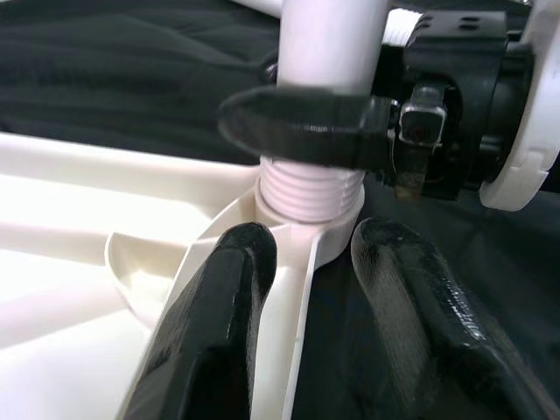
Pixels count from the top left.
The depth at pixel x=515, y=84 is 10.3 cm.
The camera sees pixel x=234, y=267 at a depth of 7.2 cm.
Comparing pixel x=257, y=310 and pixel x=282, y=185, the smaller distance from the camera belongs to pixel x=257, y=310.
Pixel x=242, y=209 appears at a camera distance of 18.6 cm.
The distance separating pixel x=234, y=267 and pixel x=466, y=318 is roughly 4.3 cm.
The 3D distance between pixel x=346, y=383 and pixel x=242, y=209 comes to 9.5 cm.
The image puts pixel x=346, y=383 at a depth of 15.4 cm.
The image puts pixel x=466, y=318 at a depth of 6.0 cm.
